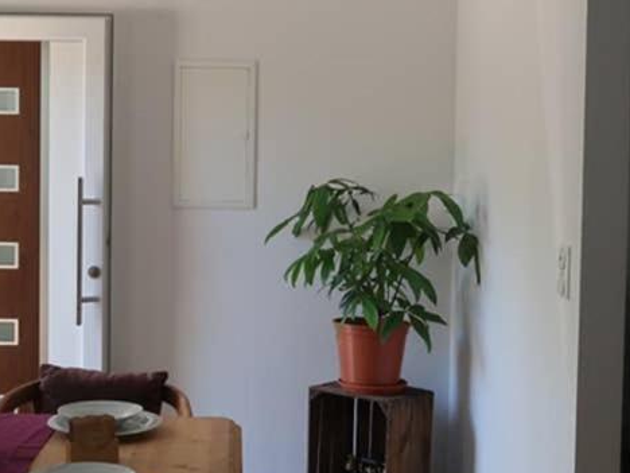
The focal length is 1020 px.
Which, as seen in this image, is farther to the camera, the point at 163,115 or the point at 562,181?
the point at 163,115

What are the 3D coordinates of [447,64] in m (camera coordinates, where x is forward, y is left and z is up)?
(4.19, -0.54, 0.70)

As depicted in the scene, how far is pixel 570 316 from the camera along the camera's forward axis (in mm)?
2701

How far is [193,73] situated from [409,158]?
3.12ft

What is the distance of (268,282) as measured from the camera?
4.20 meters

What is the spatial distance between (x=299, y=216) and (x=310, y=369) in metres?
0.68

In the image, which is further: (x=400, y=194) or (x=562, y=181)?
(x=400, y=194)

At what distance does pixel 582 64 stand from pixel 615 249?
47cm

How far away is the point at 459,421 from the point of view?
4.09 metres

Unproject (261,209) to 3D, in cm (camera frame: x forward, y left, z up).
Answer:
(418, 22, 11)

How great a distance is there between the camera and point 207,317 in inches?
165

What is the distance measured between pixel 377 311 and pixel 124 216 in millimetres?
1136

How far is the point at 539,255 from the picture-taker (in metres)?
3.02

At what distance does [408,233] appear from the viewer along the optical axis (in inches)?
149

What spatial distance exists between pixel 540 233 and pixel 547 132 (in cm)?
30

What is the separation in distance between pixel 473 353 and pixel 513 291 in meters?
0.62

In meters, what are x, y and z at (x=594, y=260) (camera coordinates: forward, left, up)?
(2.61, -0.70, -0.06)

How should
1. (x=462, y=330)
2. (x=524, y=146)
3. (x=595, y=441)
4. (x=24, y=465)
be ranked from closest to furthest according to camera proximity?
(x=24, y=465) → (x=595, y=441) → (x=524, y=146) → (x=462, y=330)

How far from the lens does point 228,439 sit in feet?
7.52

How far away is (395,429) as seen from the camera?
3.78 m

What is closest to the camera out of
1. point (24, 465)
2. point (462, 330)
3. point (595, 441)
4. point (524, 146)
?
point (24, 465)

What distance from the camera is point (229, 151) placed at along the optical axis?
13.6 ft

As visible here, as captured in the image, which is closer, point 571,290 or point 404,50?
point 571,290
